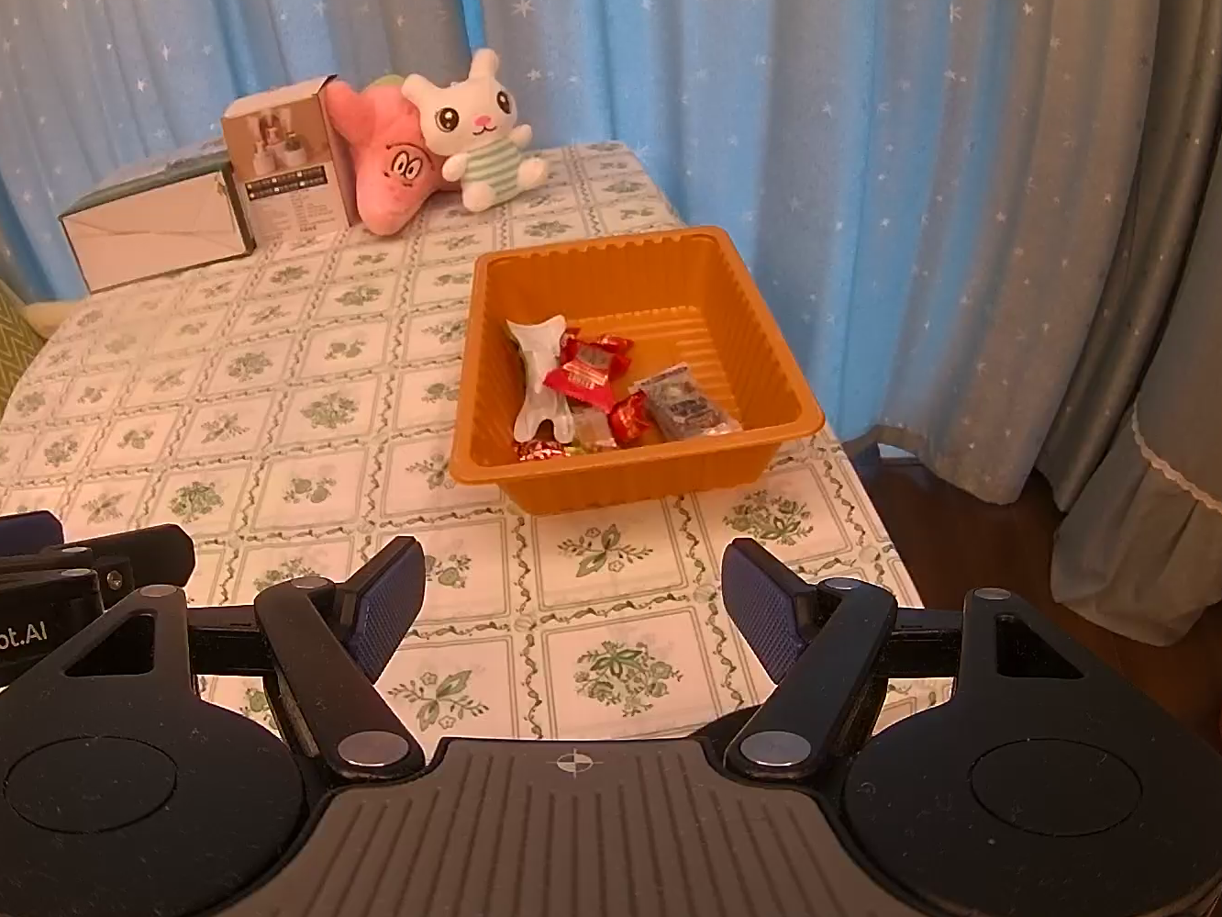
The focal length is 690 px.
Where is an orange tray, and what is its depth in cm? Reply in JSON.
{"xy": [679, 292], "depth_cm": 58.8}
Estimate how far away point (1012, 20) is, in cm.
77.9
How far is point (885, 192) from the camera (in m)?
1.001
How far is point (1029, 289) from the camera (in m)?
0.991
